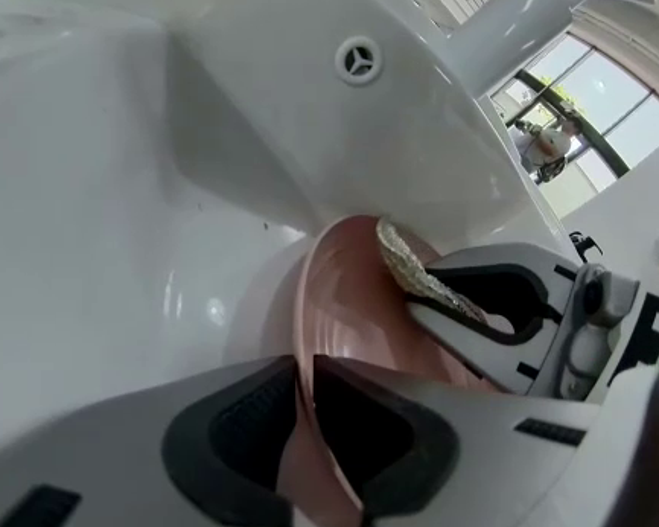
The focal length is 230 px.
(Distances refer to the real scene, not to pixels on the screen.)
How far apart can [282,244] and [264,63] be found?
4.46 inches

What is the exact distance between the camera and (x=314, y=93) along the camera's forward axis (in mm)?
112

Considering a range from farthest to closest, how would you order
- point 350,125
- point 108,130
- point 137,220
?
point 350,125, point 137,220, point 108,130

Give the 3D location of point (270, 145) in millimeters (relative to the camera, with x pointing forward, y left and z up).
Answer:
(131, 36, 75)

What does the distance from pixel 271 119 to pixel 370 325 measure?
0.498ft

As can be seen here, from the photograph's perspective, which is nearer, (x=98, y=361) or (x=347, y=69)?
(x=98, y=361)

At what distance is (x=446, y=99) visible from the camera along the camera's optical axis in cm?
12.9

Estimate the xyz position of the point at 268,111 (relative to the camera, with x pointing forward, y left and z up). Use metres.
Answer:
(0.114, 0.034, 0.088)

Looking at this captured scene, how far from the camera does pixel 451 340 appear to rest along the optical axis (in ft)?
0.459

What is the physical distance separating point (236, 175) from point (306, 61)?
0.080 metres

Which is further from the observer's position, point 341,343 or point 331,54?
point 341,343

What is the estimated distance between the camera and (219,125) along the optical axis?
10.9 cm

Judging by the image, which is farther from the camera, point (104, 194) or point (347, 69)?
point (347, 69)

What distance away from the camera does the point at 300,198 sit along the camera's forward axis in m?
0.170

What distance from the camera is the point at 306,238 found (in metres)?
0.176

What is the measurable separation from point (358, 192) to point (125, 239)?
162 millimetres

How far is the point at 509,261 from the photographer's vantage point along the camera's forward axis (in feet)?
0.470

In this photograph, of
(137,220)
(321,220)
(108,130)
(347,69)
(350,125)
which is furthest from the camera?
(321,220)

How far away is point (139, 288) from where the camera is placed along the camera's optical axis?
0.266 feet

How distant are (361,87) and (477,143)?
0.116 m

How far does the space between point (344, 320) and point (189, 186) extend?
0.430 ft

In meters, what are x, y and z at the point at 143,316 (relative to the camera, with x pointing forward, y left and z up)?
(0.081, 0.080, -0.025)

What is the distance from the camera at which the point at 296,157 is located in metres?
0.144
